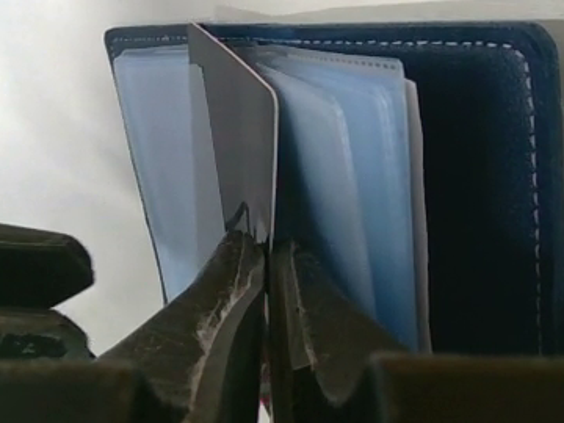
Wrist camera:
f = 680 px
point (342, 320) depth (from camera) = 94 millimeters
point (378, 121) z distance from camera = 114 millimeters
measured depth of point (332, 77) = 121 millimeters
